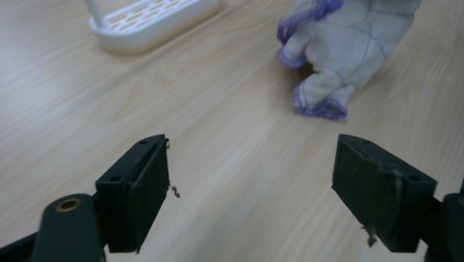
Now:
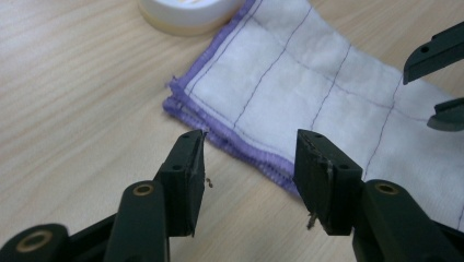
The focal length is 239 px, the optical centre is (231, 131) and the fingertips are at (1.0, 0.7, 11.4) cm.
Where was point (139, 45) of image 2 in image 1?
[96, 64]
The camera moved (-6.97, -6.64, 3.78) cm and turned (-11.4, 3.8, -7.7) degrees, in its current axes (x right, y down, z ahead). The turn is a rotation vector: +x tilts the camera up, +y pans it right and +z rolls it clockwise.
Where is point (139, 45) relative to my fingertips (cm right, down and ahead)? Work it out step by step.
In image 1: (96, 64)
Lens distortion: small
Without the rotation = (96, 64) rotated by (11.4, -3.8, 7.7) degrees = (76, -17)
Parallax in x = 76 − 139 = -63 px
Pixels from centre = 76 − 231 = -155 px
Depth = (focal length × move right − pixels from centre × move ahead) / parallax = (239 × (-6.97) − (-155) × 3.78) / (-63) = (-1665.83 − (-585.9)) / (-63) = -1079.93 / (-63) = 17.1 cm
Right of the camera = (x − centre x) × depth / focal length = (139 − 231) × 17.1 / 239 = -6.6 cm
Down from the camera = (y − centre y) × depth / focal length = (45 − 131) × 17.1 / 239 = -6.2 cm
From the fingertips = (right, down, depth) − fingertips = (-6.6, -6.2, 17.1) − (1.0, 0.7, 11.4) = (-7.6, -6.9, 5.7) cm
Between the fingers? no
